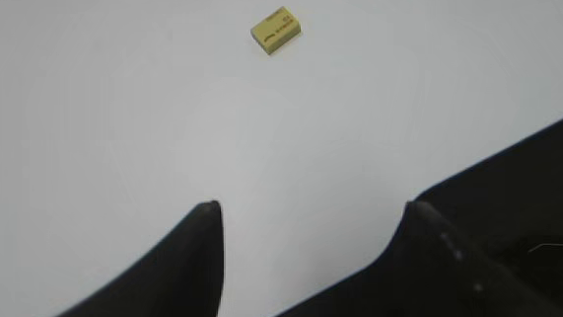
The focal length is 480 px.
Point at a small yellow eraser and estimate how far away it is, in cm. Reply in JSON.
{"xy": [280, 26], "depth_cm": 35.8}
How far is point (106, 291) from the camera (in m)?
0.079
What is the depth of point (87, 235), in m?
0.318
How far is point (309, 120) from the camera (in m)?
0.339
